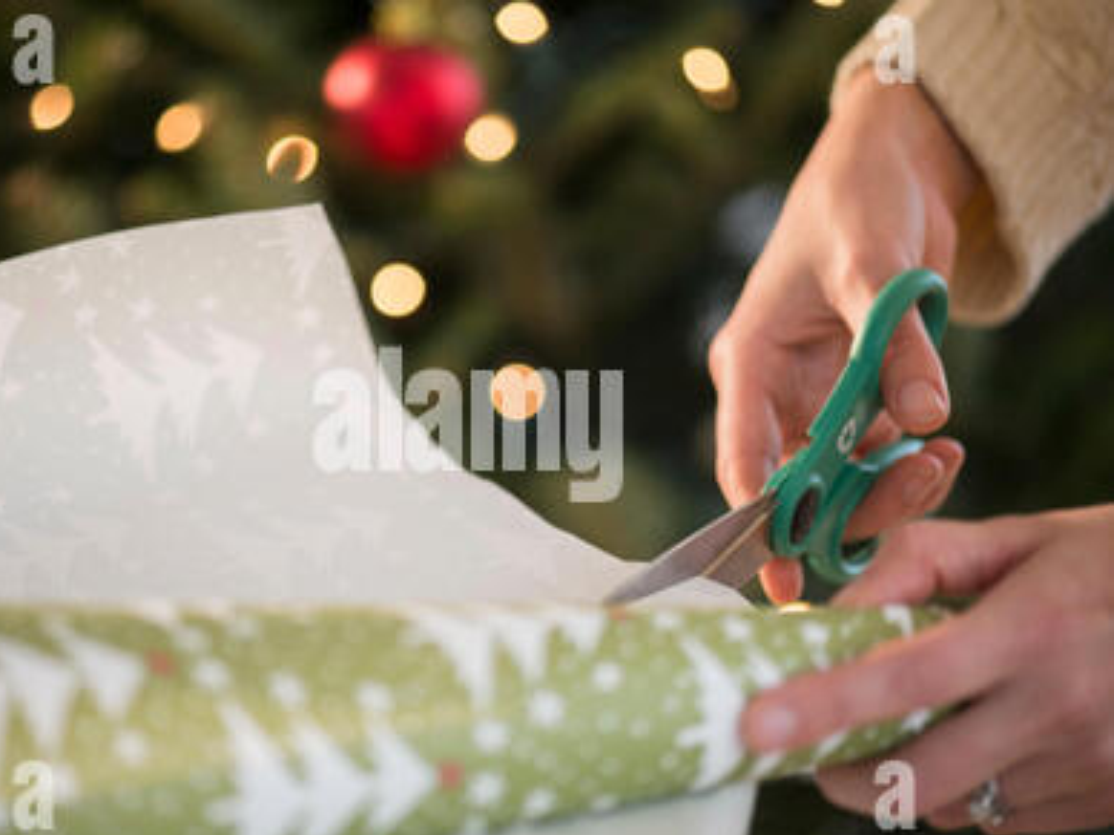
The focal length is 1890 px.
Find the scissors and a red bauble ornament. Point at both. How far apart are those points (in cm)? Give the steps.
Scissors: pixel (811, 472), depth ≈ 55.0 cm
Red bauble ornament: pixel (403, 101), depth ≈ 86.1 cm
Offset in the image plane ≈ 21.1 cm
Depth offset = 86.1 - 55.0 = 31.1 cm
Distance = sqrt(offset in the image plane^2 + depth offset^2) = sqrt(21.1^2 + 31.1^2) = 37.6 cm
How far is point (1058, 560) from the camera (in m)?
0.494
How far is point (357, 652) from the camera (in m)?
0.411
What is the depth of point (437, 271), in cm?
99.1
